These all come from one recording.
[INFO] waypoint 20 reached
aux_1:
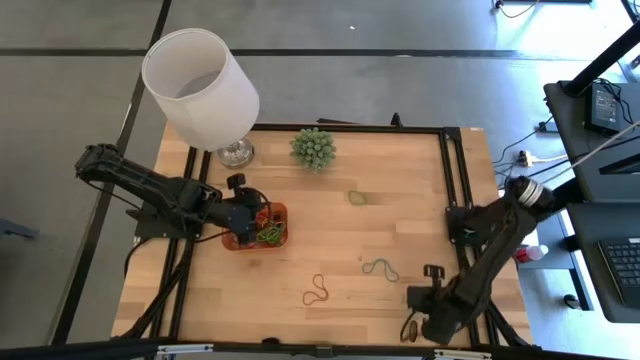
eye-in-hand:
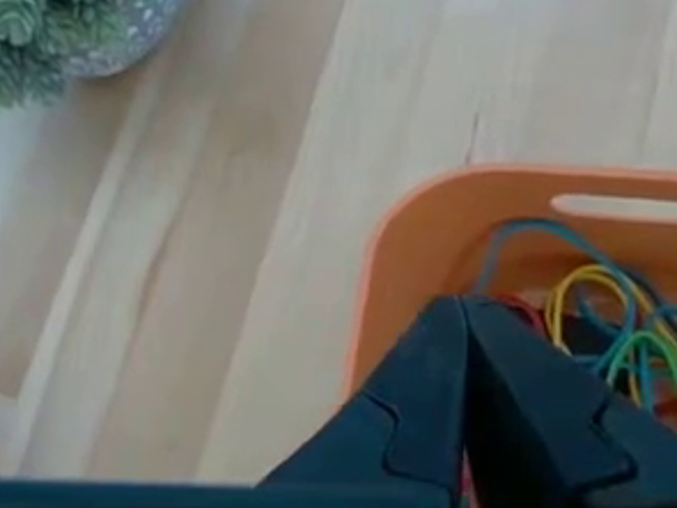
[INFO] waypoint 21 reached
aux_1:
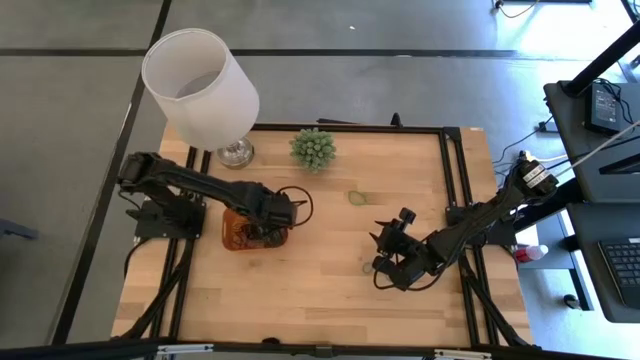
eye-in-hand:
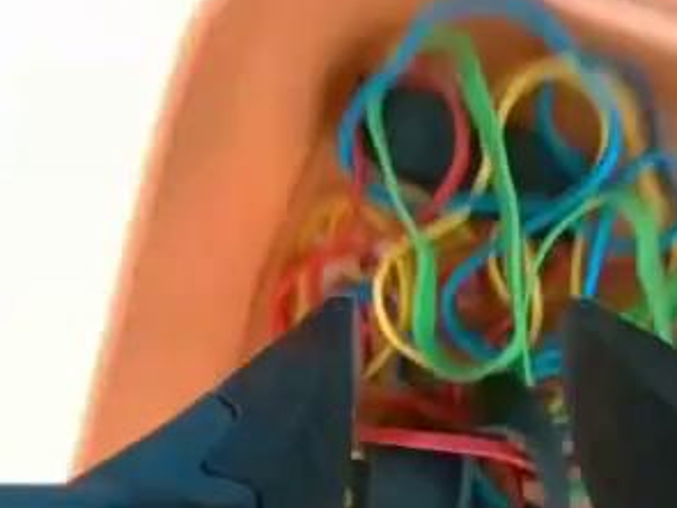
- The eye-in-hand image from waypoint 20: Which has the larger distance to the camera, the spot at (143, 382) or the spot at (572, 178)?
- The spot at (143, 382)
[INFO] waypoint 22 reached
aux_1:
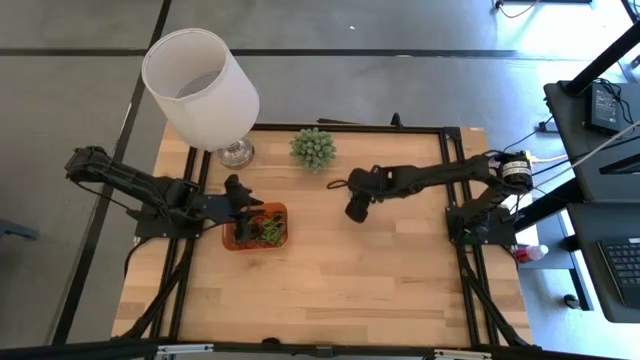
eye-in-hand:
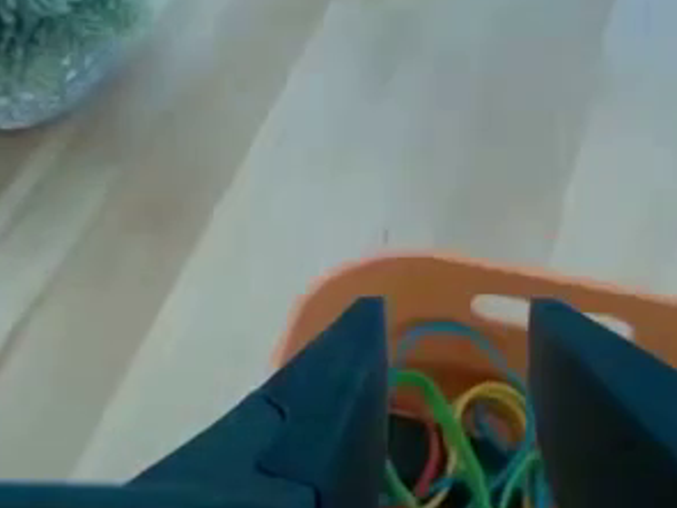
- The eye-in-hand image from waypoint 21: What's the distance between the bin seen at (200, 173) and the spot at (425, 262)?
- 5.9 cm
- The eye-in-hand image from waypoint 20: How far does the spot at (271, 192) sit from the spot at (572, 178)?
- 14.9 cm
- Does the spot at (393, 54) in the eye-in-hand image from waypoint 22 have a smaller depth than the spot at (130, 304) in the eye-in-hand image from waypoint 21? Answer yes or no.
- No
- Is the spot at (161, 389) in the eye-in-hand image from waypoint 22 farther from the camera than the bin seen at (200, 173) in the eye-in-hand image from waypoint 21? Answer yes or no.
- Yes
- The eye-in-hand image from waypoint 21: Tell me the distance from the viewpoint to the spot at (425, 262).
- 16.6 cm
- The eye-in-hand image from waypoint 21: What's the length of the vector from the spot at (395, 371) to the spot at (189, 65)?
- 9.7 cm
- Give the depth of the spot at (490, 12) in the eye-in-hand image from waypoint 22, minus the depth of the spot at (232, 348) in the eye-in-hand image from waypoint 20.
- 6.6 cm
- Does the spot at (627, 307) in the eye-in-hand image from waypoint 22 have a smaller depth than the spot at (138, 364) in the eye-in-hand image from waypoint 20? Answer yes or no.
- Yes
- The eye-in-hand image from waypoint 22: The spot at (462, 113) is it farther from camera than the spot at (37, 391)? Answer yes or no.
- Yes
